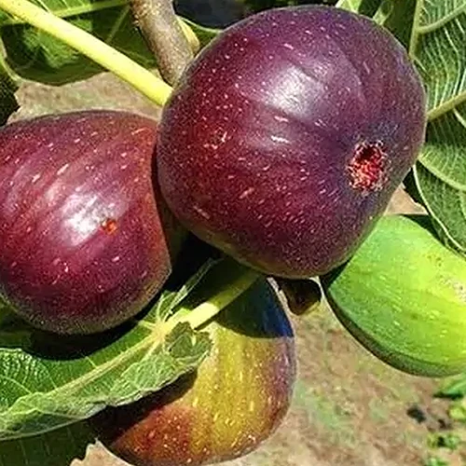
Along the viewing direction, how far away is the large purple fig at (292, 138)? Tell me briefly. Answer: Estimated at 14.2 inches.
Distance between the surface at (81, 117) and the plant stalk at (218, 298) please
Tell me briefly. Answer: Looks like 1.8 inches.
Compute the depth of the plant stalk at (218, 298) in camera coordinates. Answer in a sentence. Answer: It's 15.8 inches away.
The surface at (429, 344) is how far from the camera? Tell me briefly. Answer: About 15.8 inches from the camera.
